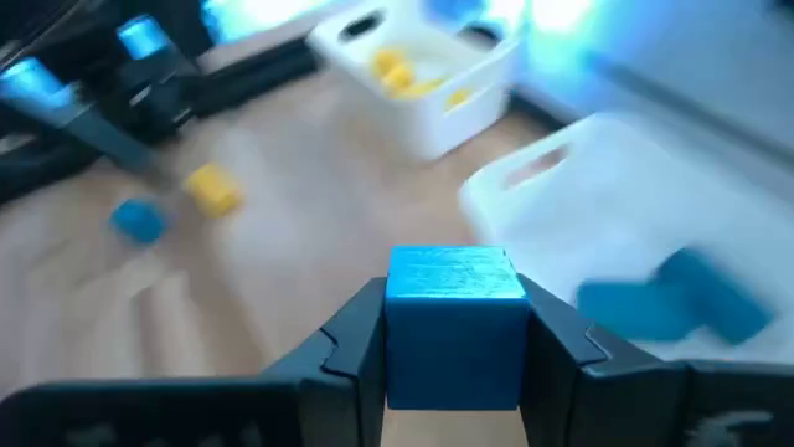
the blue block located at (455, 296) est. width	3 cm
